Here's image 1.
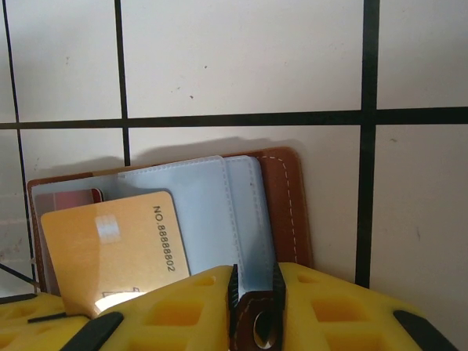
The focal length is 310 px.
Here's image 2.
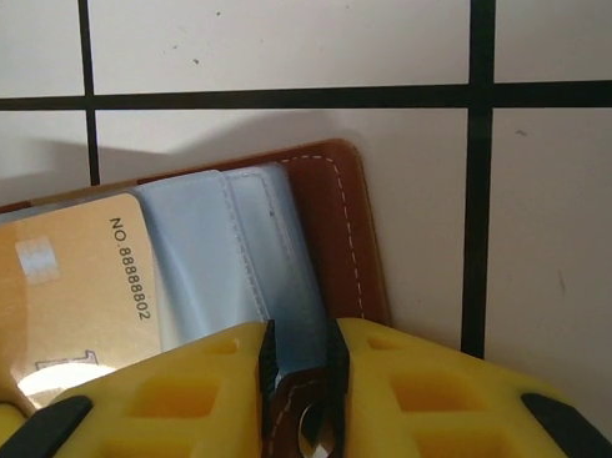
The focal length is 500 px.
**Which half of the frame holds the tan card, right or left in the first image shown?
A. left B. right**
A.

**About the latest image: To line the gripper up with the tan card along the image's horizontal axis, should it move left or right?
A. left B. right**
A.

